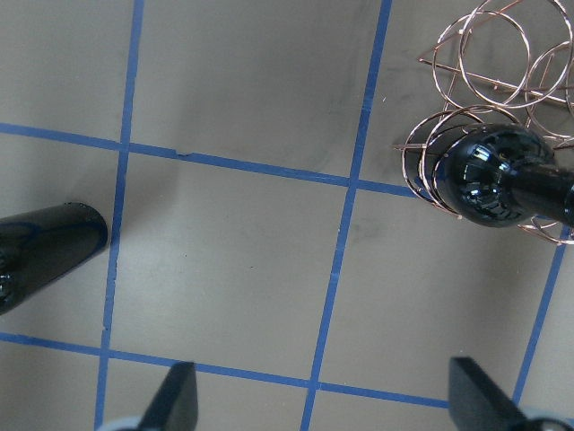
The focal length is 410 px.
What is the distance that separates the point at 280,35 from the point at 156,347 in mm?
367

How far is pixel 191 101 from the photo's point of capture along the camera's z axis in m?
0.428

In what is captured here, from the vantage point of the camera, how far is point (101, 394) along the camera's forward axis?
48.7 cm

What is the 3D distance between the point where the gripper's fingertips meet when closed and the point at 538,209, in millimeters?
157

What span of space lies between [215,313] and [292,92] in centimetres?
25.7

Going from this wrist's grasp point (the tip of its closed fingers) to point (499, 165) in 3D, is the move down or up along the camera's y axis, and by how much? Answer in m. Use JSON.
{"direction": "up", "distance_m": 0.090}

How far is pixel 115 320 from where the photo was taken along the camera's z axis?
1.546ft

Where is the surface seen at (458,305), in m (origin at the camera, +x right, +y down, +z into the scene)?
(0.186, 0.104, 0.464)

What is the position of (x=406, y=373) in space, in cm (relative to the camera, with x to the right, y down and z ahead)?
(13.2, 18.6, 47.9)

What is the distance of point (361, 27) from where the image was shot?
0.414m

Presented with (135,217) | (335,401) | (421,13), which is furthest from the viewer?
(335,401)

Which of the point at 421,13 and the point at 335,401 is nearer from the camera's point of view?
the point at 421,13

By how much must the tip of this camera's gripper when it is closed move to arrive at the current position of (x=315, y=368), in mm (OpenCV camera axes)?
(16, 120, 320)

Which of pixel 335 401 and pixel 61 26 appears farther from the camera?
pixel 335 401

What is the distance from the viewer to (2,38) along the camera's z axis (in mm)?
418

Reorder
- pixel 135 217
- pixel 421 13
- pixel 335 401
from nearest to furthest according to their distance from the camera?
pixel 421 13 < pixel 135 217 < pixel 335 401

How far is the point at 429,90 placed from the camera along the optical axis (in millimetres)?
425

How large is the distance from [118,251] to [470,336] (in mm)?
406

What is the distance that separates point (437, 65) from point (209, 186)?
26.5 centimetres

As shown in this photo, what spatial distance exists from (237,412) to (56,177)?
13.22 inches

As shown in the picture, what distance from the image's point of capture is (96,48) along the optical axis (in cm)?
42.0

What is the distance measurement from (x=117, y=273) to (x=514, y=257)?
0.439 metres

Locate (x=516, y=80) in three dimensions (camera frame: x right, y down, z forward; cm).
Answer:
(22.9, -13.6, 42.3)

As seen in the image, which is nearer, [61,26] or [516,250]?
[61,26]

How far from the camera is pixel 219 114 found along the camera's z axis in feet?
1.411

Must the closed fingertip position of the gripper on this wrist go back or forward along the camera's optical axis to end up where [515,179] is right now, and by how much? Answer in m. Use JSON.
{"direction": "forward", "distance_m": 0.092}

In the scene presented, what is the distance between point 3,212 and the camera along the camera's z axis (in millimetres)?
451
